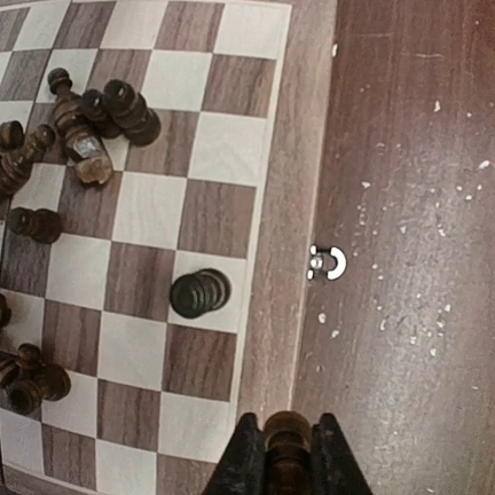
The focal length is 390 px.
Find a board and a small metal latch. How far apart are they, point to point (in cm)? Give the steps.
Board: at (224, 53), depth ≈ 16.5 cm
Small metal latch: at (328, 262), depth ≈ 18.2 cm
Difference in the image plane ≈ 10.9 cm
Depth difference = 18.2 − 16.5 = 1.7 cm
Distance = √(difference in the image plane² + depth difference²) = √(10.9² + 1.7²) = 11.0 cm
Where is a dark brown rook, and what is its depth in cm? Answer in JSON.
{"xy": [125, 104], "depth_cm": 12.4}
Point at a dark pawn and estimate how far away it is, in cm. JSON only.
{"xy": [40, 225], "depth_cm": 13.8}
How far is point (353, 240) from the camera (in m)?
0.18
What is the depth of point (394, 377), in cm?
17.8
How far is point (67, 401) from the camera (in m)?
0.15
